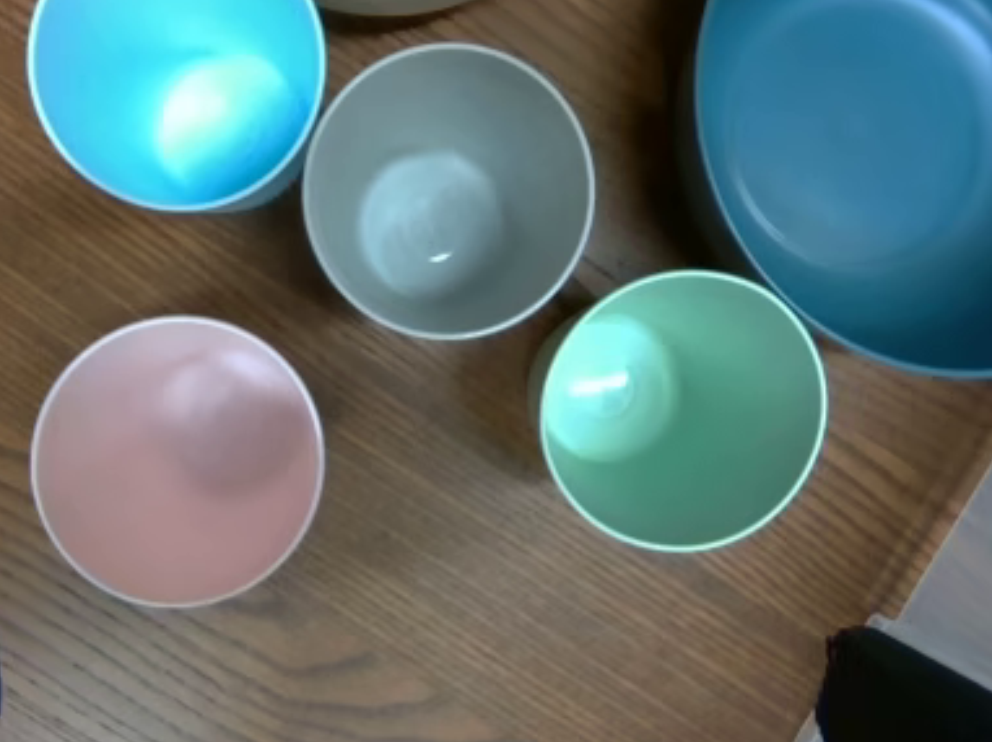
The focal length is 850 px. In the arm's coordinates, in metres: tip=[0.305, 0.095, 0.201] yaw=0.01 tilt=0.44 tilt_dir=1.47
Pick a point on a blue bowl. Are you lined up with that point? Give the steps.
Blue bowl: at (969, 53)
Where the gripper would land: (384, 438)
Gap right in the image ≈ 0.212 m
Gap up in the image ≈ 0.144 m
Image right, in the arm's axes = (cos(yaw), sin(yaw)) = (cos(0.01), sin(0.01)) = (1.000, 0.010)
Image up, in the arm's axes = (-sin(yaw), cos(yaw)) = (-0.010, 1.000)
Move = gap right * image right + gap up * image up = 0.212 * (1.000, 0.010) + 0.144 * (-0.010, 1.000) = (0.211, 0.146) m
Target = tip + move = (0.305, 0.095) + (0.211, 0.146) = (0.516, 0.241) m
Length of the move = sqrt(0.211^2 + 0.146^2) = 0.257 m
Lined up (within 0.02 m)? 0.257 >= 0.02, so no
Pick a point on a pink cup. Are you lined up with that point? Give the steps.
Pink cup: at (180, 457)
Where the gripper would land: (384, 438)
Gap right in the image ≈ -0.071 m
Gap up in the image ≈ -0.006 m
Image right, in the arm's axes = (cos(yaw), sin(yaw)) = (cos(0.01), sin(0.01)) = (1.000, 0.010)
Image up, in the arm's axes = (-sin(yaw), cos(yaw)) = (-0.010, 1.000)
Move = gap right * image right + gap up * image up = -0.071 * (1.000, 0.010) + (-0.006) * (-0.010, 1.000) = (-0.071, -0.007) m
Target = tip + move = (0.305, 0.095) + (-0.071, -0.007) = (0.234, 0.088) m
Length of the move = sqrt((-0.071)^2 + (-0.007)^2) = 0.071 m
Lined up (within 0.02 m)? 0.071 >= 0.02, so no
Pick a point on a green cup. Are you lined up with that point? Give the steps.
Green cup: at (681, 385)
Where the gripper would land: (384, 438)
Gap right in the image ≈ 0.105 m
Gap up in the image ≈ 0.021 m
Image right, in the arm's axes = (cos(yaw), sin(yaw)) = (cos(0.01), sin(0.01)) = (1.000, 0.010)
Image up, in the arm's axes = (-sin(yaw), cos(yaw)) = (-0.010, 1.000)
Move = gap right * image right + gap up * image up = 0.105 * (1.000, 0.010) + 0.021 * (-0.010, 1.000) = (0.105, 0.022) m
Target = tip + move = (0.305, 0.095) + (0.105, 0.022) = (0.410, 0.117) m
Length of the move = sqrt(0.105^2 + 0.022^2) = 0.107 m
Lined up (within 0.02 m)? 0.107 >= 0.02, so no
